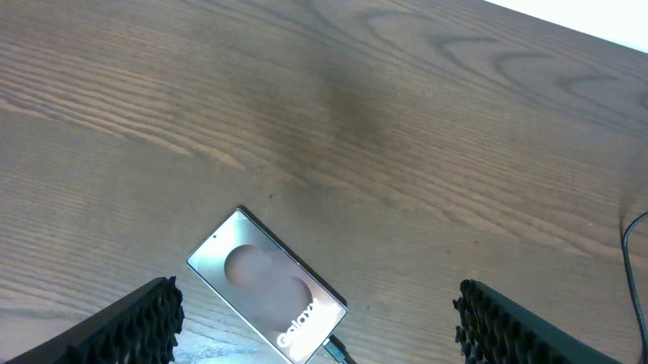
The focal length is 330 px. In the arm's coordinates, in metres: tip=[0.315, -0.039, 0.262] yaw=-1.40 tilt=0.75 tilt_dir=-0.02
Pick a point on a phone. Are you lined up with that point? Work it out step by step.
Phone: at (241, 262)
Where the gripper would land if lowered straight down: (281, 280)
Error right in the picture ≈ -0.042 m
Error up in the picture ≈ 0.018 m
Picture right, in the arm's axes = (cos(yaw), sin(yaw)) = (cos(-1.40), sin(-1.40)) = (0.170, -0.985)
Picture up, in the arm's axes = (-sin(yaw), cos(yaw)) = (0.985, 0.170)
Move = error right * picture right + error up * picture up = -0.042 * (0.170, -0.985) + 0.018 * (0.985, 0.170) = (0.011, 0.044) m
New position = tip + move = (0.315, -0.039) + (0.011, 0.044) = (0.326, 0.005) m
Distance to move = sqrt(0.011^2 + 0.044^2) = 0.045 m
Lined up (within 0.02 m)? 0.045 >= 0.02, so no
